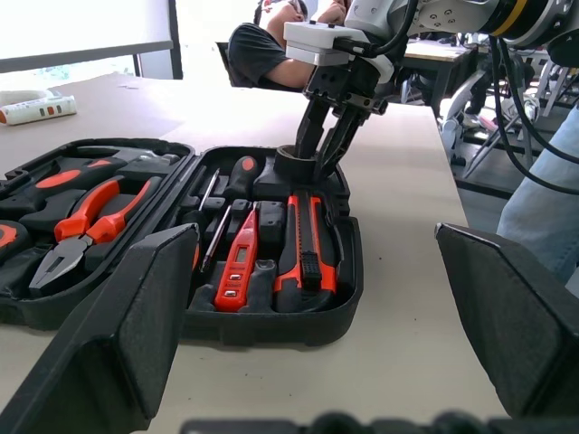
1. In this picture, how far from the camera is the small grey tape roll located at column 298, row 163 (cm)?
32.7
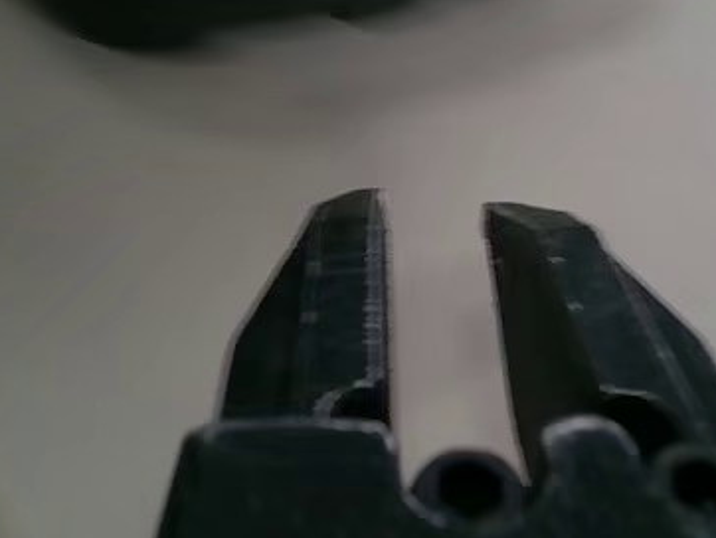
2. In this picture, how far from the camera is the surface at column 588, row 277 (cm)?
7.7
